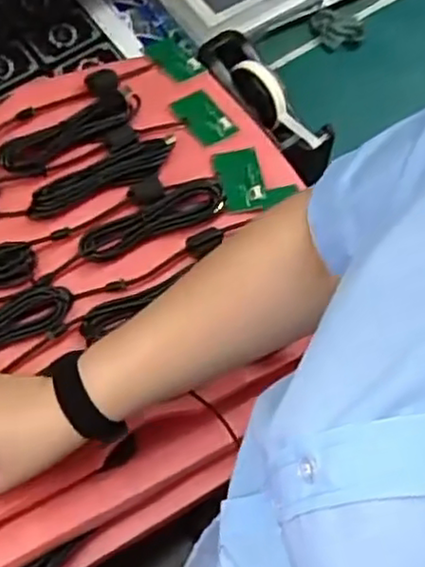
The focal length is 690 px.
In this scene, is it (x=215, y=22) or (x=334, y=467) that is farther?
(x=215, y=22)

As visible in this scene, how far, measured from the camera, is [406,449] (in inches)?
10.22

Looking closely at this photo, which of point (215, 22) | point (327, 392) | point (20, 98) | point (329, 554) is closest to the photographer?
point (329, 554)

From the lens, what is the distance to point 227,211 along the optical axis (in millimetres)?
680

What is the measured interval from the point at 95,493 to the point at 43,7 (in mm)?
651

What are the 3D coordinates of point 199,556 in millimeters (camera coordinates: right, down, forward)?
(-12, 249, 630)

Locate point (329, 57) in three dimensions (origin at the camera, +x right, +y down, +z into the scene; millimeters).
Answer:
(156, -307, 966)

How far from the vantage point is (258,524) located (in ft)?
1.272

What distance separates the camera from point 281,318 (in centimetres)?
47.3

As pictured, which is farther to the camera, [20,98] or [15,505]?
[20,98]

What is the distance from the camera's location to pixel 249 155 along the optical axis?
70.4 centimetres

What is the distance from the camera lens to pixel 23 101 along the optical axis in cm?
69.6

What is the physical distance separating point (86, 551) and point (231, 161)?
0.396 m

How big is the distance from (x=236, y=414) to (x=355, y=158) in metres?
0.286

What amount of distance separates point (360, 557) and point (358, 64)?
84.2 cm

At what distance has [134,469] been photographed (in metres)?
0.595

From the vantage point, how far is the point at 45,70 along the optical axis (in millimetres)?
871

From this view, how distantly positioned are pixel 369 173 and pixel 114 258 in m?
0.291

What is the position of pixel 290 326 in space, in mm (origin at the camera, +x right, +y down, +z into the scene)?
(52, 29, 476)

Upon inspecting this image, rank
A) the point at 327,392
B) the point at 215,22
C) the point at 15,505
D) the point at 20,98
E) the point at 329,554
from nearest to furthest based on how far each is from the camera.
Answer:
the point at 329,554 < the point at 327,392 < the point at 15,505 < the point at 20,98 < the point at 215,22

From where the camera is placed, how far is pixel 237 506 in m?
0.421

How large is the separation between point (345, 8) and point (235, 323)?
0.685 meters

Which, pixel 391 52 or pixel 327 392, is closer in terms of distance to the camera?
pixel 327 392
